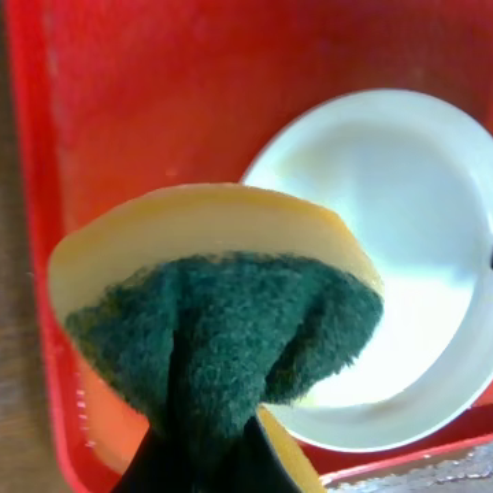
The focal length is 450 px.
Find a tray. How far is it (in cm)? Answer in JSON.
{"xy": [162, 82], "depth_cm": 20.8}
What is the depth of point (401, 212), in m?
0.244
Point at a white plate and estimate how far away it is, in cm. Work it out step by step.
Position in the image: (384, 156)
Edge pixels: (373, 90), (416, 438)
Size in the image = √((416 − 373)² + (438 − 90)²) = 351 px
Physical size ≈ 19.6 cm
Depth = focal length × physical size / size in the image = 450 × 19.6 / 351 = 25.1 cm
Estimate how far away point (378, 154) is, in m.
0.236
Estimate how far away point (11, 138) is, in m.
0.196
